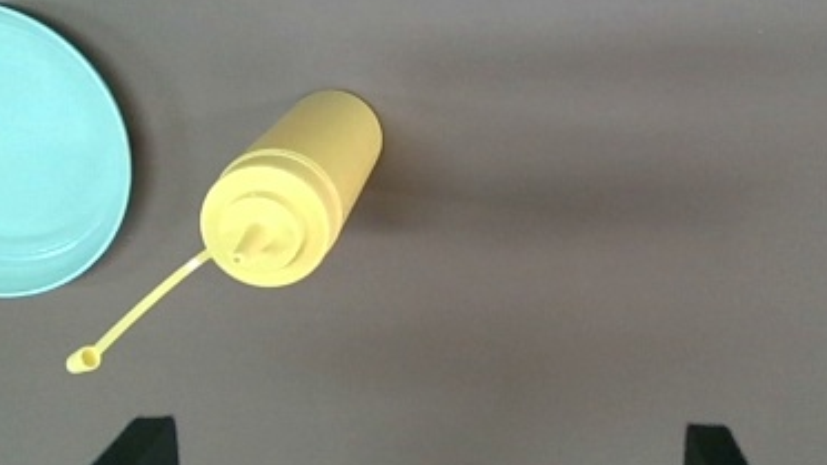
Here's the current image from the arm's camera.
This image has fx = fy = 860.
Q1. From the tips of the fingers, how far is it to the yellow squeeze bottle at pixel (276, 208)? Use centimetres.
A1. ~24.4 centimeters

